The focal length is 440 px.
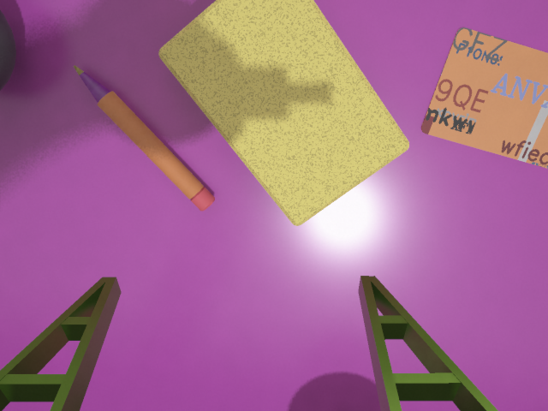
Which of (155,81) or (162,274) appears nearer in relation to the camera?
(155,81)

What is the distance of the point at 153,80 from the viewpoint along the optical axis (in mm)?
226

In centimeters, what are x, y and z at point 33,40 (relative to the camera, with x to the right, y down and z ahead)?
(-12.0, -8.3, 22.0)

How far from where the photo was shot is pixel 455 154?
237mm

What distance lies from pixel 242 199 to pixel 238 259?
36 millimetres

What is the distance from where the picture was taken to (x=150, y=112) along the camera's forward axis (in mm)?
231

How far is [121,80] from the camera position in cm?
22.6

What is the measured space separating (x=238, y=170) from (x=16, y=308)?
16.1 cm

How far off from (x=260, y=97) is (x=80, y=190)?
0.117 metres

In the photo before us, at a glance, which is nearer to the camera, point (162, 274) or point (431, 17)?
point (431, 17)

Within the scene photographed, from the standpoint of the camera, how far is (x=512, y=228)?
0.249 meters

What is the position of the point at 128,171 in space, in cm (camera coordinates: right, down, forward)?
(-8.0, -1.8, 24.0)

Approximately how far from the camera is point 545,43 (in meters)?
0.219

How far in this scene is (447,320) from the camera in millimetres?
268

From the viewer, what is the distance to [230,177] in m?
0.241

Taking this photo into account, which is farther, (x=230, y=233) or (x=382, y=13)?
(x=230, y=233)

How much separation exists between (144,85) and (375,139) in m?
0.120
